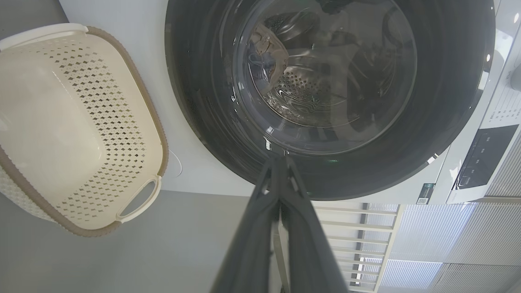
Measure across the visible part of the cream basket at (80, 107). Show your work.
Actual span ≈ 29.2 cm
Opposite edges: (80, 24), (80, 235)
Span in pixels = 235 - 24 = 211 px
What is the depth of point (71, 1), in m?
0.361
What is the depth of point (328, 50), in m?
0.374
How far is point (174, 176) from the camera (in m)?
0.541
